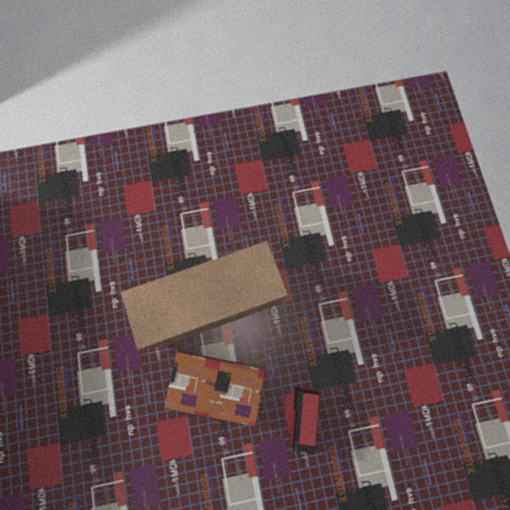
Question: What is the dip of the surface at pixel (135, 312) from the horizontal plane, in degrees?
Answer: 0°

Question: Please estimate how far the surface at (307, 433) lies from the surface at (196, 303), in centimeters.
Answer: 20.6 centimeters

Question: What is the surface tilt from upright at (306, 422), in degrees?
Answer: 90°

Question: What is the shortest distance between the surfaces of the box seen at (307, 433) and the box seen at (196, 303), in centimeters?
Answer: 10.8 centimeters

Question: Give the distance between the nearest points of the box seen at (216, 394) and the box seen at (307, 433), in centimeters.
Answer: 4.4 centimeters

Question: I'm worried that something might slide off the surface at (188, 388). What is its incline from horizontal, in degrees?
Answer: 0°

